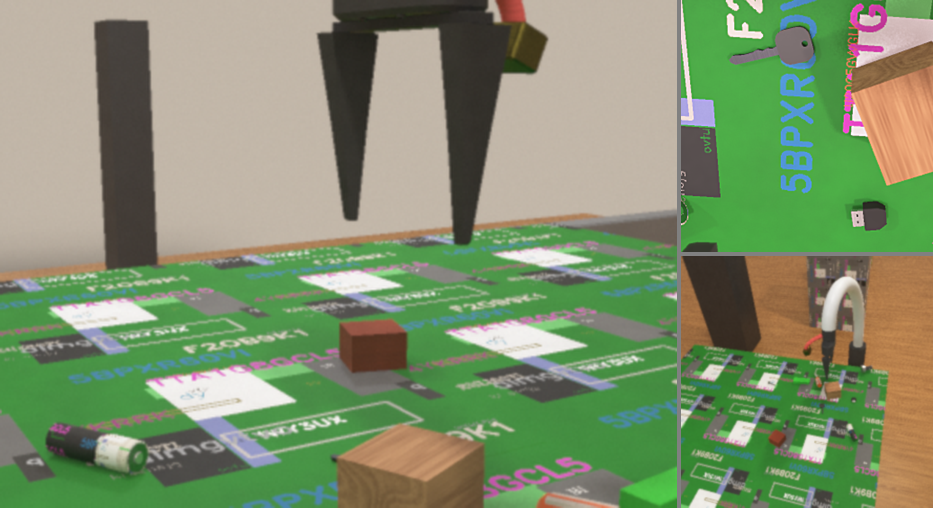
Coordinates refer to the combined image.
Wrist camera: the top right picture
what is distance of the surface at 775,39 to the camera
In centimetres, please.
25.1
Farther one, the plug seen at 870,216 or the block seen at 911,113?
plug
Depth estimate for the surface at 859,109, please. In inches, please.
8.3
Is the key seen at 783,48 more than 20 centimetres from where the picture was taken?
yes
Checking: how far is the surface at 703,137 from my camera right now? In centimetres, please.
28.7
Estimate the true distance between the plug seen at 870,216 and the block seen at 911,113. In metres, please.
0.109
